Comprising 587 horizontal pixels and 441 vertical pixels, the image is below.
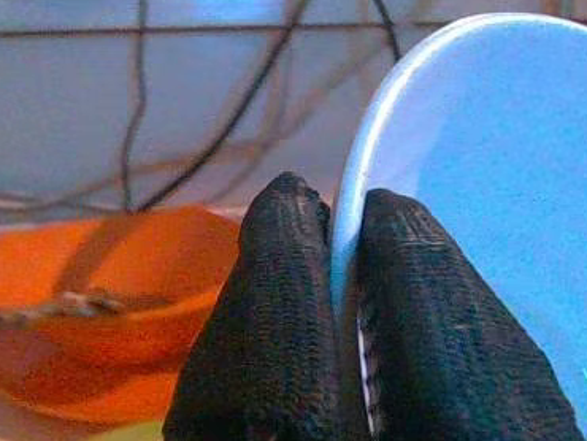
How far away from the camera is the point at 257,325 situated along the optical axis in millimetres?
65

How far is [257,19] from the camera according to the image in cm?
52.5

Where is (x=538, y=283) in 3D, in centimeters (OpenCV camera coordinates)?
(6.7, 1.7, 17.7)

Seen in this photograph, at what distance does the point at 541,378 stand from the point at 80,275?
1.428ft

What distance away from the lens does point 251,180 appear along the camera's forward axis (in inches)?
22.97

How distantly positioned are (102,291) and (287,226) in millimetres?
402

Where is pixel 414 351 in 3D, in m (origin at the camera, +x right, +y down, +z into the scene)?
(0.012, 0.013, 0.065)

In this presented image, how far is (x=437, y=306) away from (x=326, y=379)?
15mm

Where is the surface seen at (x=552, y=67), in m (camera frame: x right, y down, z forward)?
(0.063, -0.037, 0.152)

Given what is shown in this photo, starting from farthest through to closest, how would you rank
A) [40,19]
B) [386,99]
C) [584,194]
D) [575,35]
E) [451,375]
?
[40,19]
[584,194]
[575,35]
[386,99]
[451,375]

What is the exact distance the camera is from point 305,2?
522 mm

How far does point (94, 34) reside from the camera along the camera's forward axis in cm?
51.7

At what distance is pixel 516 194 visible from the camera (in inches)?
6.71

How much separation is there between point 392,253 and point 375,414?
0.061 feet

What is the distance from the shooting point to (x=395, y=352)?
0.222ft

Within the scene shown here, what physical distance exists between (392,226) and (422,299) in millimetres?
15

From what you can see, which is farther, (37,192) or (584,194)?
(37,192)

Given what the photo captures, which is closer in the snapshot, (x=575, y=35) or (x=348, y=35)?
(x=575, y=35)

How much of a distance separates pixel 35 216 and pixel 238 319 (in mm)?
522

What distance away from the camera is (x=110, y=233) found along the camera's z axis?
481 mm

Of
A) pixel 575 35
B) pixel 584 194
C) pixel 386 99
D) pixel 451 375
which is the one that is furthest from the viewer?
pixel 584 194

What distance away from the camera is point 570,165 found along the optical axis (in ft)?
0.560

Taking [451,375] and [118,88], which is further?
[118,88]
